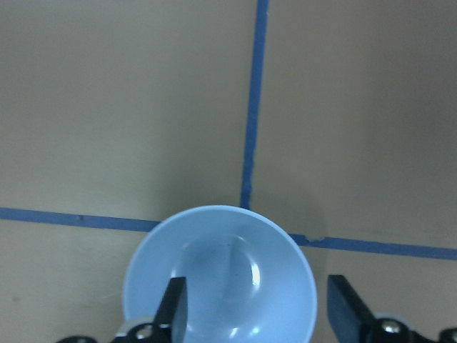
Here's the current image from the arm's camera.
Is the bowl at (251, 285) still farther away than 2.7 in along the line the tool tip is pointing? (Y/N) Y.
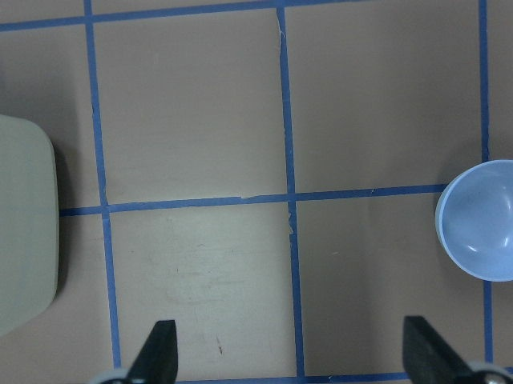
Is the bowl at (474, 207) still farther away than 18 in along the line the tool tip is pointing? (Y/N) N.
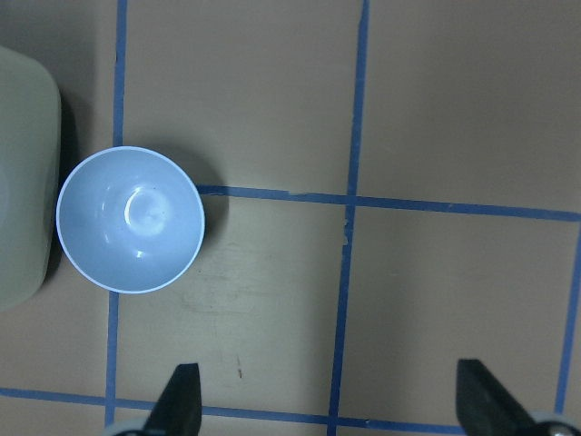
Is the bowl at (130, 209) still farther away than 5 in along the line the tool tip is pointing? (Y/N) Y.
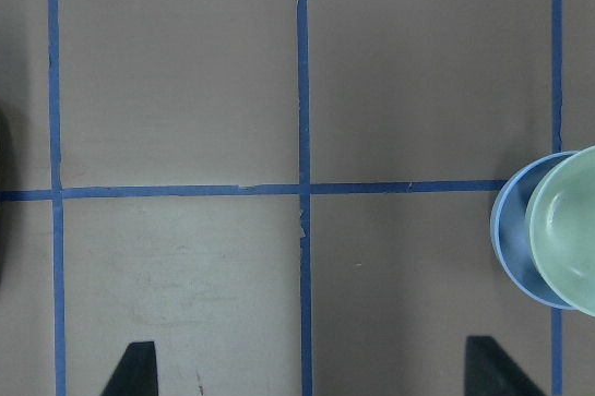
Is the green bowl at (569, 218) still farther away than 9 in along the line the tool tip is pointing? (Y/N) Y.
